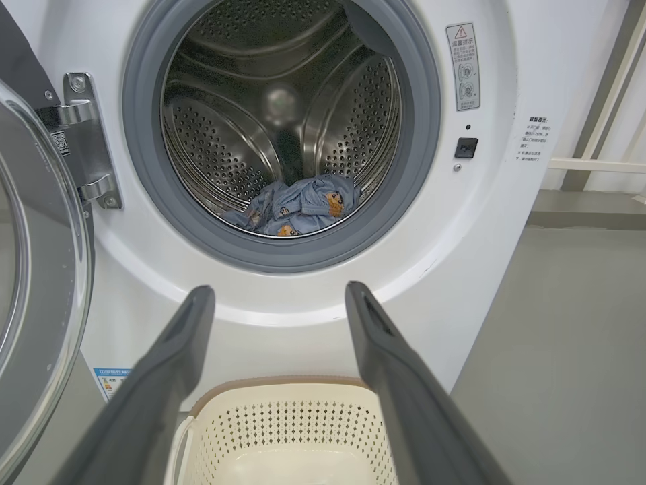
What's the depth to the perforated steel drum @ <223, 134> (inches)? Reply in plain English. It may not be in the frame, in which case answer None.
About 24.2 inches.

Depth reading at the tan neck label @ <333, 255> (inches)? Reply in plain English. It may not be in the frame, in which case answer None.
None

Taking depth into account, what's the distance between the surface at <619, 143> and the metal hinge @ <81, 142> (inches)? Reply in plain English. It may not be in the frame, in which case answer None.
My estimate is 67.8 inches.

